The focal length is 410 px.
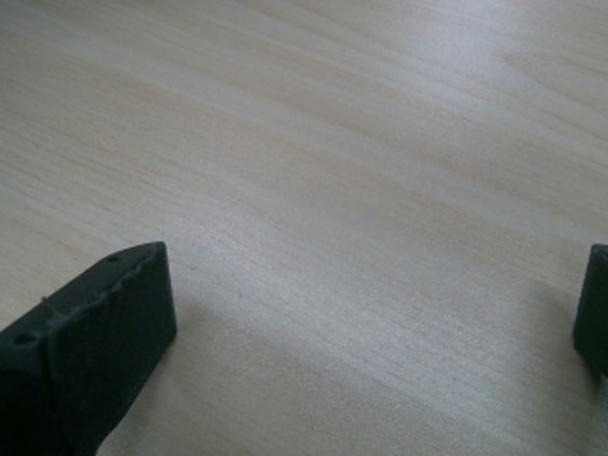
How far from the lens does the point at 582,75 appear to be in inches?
5.04

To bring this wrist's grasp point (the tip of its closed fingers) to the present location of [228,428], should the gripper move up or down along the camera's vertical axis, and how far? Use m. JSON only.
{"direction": "down", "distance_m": 0.037}

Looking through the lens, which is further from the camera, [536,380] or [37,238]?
[37,238]

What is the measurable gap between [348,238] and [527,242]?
0.047 metres

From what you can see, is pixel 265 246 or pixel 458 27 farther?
pixel 458 27

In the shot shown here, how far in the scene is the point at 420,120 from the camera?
12.4 cm

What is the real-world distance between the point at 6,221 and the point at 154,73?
0.062 metres

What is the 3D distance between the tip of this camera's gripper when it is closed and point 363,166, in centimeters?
2.5

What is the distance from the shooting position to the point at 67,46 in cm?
14.7

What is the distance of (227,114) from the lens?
0.423ft

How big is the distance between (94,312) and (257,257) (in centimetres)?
4.8

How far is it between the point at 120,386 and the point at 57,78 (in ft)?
0.373

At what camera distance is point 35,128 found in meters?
0.131

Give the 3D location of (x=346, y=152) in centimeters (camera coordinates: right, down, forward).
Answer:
(1.3, -2.2, 12.0)

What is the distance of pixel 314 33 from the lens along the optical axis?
14.3cm

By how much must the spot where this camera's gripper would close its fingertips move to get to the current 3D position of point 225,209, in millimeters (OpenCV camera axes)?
(-38, -11, 3)

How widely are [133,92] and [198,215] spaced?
5.2 centimetres

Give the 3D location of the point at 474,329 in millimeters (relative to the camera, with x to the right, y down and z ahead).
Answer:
(41, 24, 95)

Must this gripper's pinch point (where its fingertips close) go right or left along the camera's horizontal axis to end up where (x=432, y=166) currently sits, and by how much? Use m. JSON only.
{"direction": "right", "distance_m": 0.020}

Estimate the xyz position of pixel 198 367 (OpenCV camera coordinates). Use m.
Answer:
(-0.024, 0.032, 0.096)

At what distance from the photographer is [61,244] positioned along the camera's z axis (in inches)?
4.43

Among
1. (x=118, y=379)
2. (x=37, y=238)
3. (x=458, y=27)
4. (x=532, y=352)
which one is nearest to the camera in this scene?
(x=118, y=379)

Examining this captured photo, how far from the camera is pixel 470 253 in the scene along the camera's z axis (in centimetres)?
10.4

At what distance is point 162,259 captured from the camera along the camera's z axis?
8.0cm

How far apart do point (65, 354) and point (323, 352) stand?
0.177ft

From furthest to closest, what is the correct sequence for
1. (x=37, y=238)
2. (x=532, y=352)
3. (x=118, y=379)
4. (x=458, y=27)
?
1. (x=458, y=27)
2. (x=37, y=238)
3. (x=532, y=352)
4. (x=118, y=379)

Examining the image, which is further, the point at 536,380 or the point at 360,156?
the point at 360,156
